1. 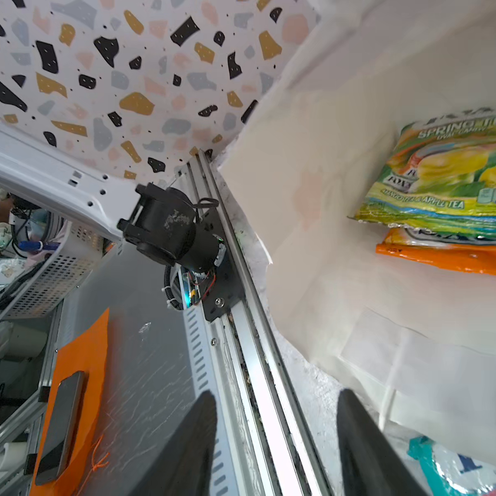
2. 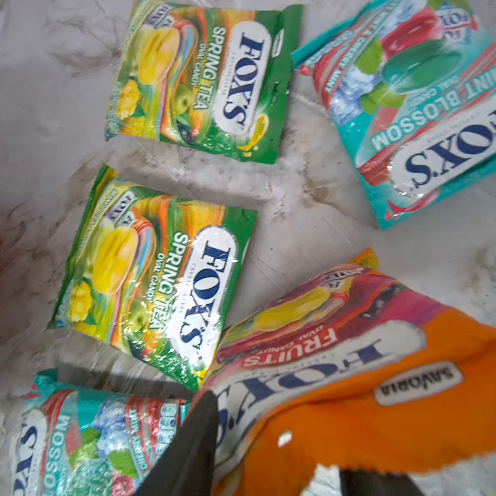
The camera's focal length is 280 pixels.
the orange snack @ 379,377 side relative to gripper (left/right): Right.
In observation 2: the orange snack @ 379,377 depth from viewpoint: 7 centimeters.
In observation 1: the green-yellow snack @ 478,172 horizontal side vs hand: Right.
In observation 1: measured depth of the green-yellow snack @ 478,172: 22 centimeters.
